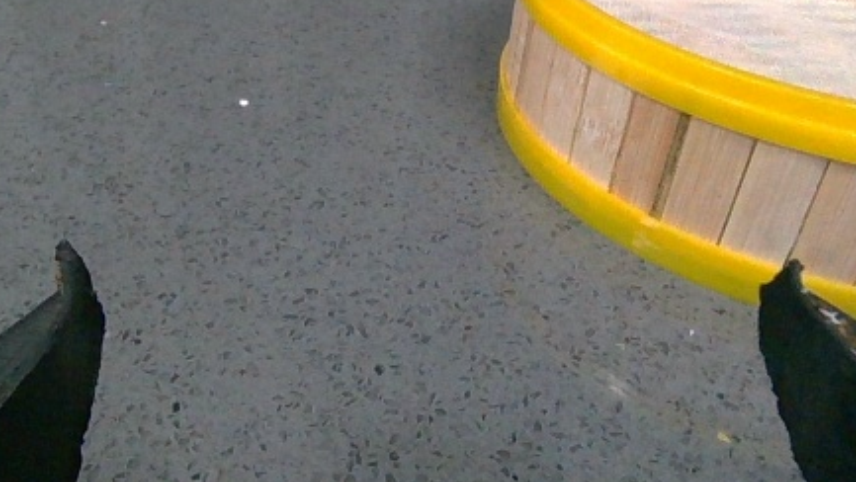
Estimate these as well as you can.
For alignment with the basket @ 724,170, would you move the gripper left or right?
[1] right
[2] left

[1] right

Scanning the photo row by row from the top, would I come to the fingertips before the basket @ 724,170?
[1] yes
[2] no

[2] no

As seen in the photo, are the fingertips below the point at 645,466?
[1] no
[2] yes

[1] no

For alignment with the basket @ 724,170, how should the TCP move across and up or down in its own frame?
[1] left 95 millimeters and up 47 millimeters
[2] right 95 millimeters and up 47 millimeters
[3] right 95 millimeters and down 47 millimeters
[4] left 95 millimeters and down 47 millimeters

[3] right 95 millimeters and down 47 millimeters

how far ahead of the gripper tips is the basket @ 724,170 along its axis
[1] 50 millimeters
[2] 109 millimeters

[2] 109 millimeters

